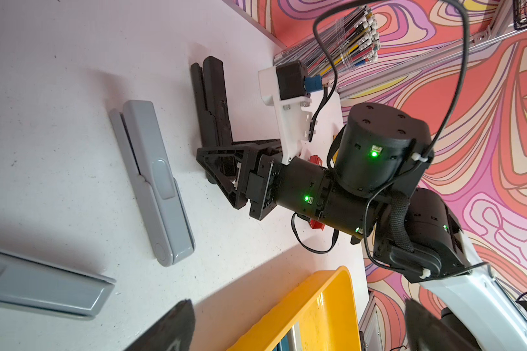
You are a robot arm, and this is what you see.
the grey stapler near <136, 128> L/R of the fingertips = Left
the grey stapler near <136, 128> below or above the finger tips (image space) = Above
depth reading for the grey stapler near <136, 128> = 185 mm
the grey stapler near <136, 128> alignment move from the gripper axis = Left 135 mm, up 49 mm
